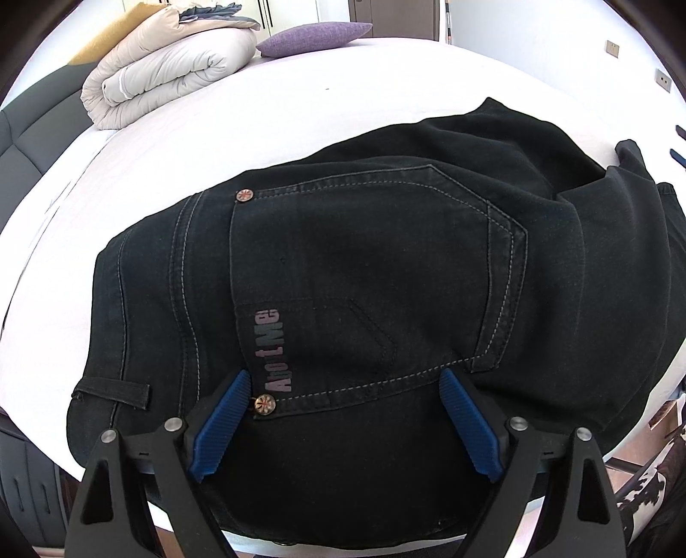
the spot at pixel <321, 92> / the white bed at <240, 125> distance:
13.4 centimeters
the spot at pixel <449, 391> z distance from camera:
9.9 centimeters
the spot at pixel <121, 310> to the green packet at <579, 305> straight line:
no green packet visible
